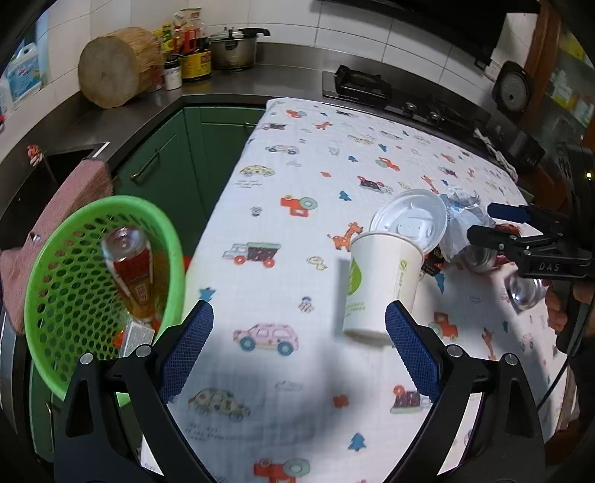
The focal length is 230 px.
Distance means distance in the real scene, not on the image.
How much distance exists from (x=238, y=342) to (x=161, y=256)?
0.589 feet

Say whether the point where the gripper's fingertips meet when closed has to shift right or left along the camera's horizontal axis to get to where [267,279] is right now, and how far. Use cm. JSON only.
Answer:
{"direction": "left", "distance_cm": 3.1}

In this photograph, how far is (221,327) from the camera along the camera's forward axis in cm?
18.3

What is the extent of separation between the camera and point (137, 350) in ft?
0.206

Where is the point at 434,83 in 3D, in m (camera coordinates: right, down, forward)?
(0.684, -0.793, 0.810)

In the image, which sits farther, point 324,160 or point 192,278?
point 324,160

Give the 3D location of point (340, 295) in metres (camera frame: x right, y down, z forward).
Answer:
(0.040, 0.054, 0.217)

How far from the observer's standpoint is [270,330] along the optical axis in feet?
0.618

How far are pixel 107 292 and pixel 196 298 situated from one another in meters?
0.277

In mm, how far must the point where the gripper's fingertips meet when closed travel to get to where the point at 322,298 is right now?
88

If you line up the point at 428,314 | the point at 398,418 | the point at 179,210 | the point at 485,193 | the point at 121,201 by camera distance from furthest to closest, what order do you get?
the point at 179,210
the point at 485,193
the point at 121,201
the point at 428,314
the point at 398,418

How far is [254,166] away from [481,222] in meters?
0.299

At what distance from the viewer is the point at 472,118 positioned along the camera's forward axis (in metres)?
0.887

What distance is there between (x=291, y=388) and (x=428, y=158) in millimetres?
489

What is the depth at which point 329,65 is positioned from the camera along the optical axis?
2.762 feet

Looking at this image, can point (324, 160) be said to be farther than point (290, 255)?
Yes

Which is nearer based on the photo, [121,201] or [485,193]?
[121,201]

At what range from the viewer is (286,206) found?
0.277 m

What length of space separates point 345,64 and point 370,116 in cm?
58.9

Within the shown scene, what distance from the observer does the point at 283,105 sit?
46.7 centimetres

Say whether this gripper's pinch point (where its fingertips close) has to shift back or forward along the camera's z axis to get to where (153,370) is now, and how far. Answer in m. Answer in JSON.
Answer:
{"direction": "back", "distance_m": 0.071}

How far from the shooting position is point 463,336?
0.646 feet

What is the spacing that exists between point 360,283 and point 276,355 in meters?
0.092

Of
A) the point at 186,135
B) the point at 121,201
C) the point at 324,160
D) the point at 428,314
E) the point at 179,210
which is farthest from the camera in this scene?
the point at 179,210

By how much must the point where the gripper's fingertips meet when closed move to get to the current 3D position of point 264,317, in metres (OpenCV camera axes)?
(-0.031, 0.034, 0.064)

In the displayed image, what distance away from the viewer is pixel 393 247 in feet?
0.584

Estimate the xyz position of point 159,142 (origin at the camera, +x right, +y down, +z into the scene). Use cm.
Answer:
(-39.3, -27.3, 51.7)
